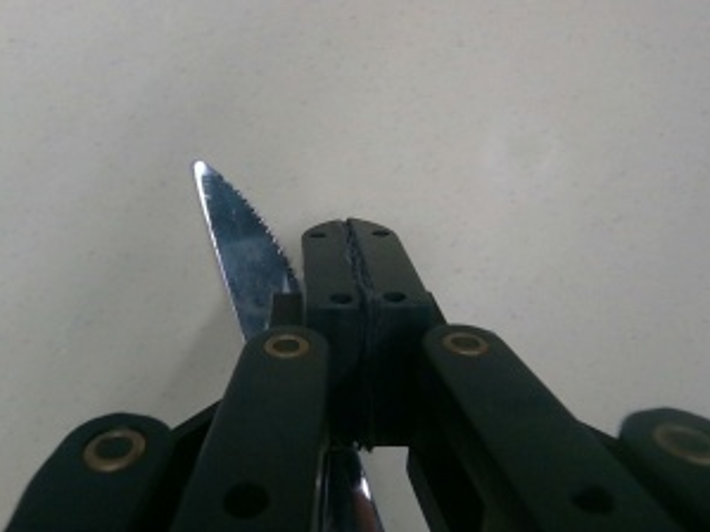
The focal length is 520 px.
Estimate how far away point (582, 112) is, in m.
0.123
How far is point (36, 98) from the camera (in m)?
0.110
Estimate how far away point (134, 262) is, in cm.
10.9
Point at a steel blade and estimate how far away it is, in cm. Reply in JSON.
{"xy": [257, 274], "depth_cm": 10.6}
